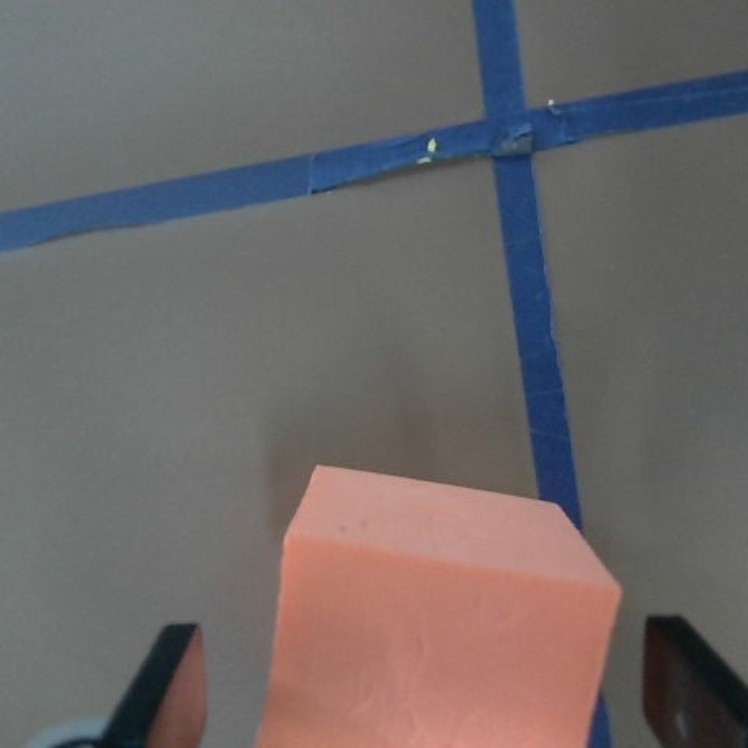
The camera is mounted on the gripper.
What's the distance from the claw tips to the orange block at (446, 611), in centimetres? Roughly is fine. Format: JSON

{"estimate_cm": 4}

